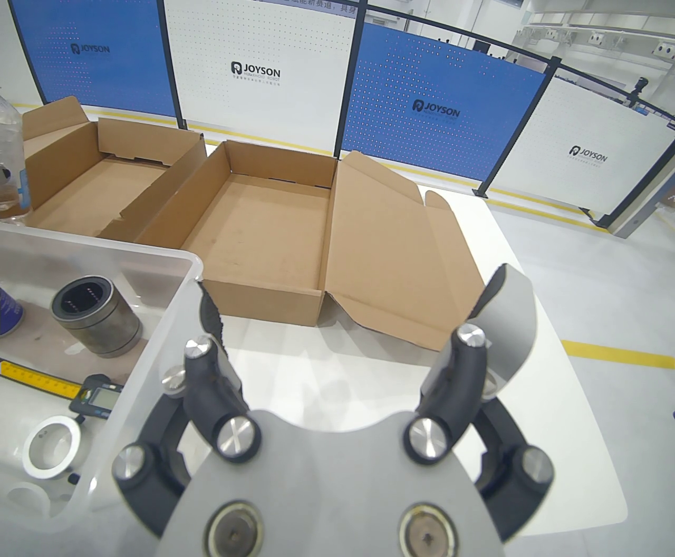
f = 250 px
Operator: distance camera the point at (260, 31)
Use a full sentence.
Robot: The photo places the point at (260, 31) at a depth of 177 centimeters.
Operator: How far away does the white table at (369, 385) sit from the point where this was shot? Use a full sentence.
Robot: The white table at (369, 385) sits 27 centimeters from the camera.
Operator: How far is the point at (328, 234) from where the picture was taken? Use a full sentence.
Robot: In camera coordinates, the point at (328, 234) has a depth of 35 centimeters.
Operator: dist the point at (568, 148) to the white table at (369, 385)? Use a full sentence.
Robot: The segment joining the point at (568, 148) and the white table at (369, 385) has a length of 288 centimeters.
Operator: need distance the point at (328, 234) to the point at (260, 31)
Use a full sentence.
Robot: A string stretched from the point at (328, 234) to the point at (260, 31) would measure 228 centimeters.
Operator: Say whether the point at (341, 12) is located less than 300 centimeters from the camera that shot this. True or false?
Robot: True
